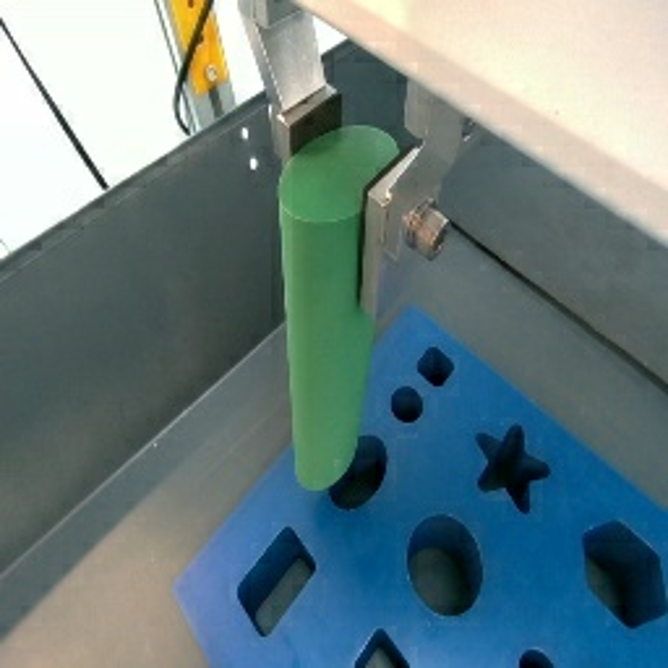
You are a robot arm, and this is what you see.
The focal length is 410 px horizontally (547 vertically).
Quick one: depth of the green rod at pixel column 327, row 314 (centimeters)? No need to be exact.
Around 14 cm
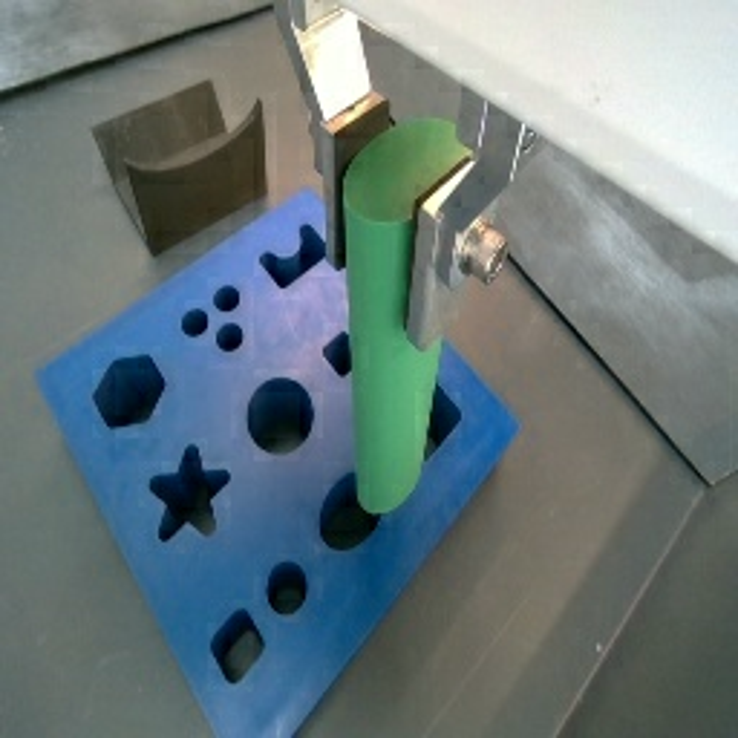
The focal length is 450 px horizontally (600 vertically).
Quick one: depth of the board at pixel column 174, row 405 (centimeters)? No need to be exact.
Around 29 cm
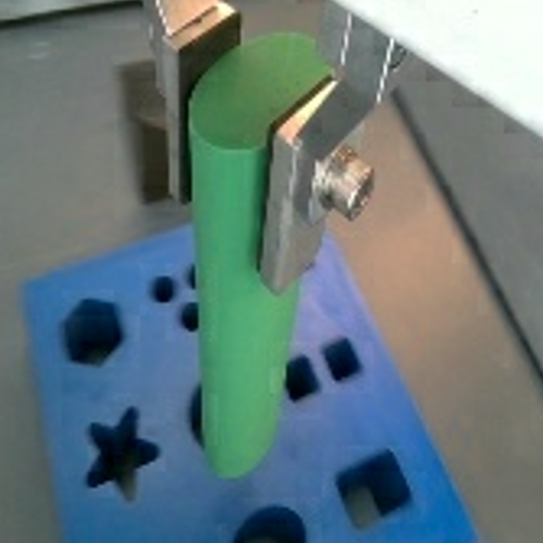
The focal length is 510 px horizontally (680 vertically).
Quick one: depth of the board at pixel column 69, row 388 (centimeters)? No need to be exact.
Around 31 cm
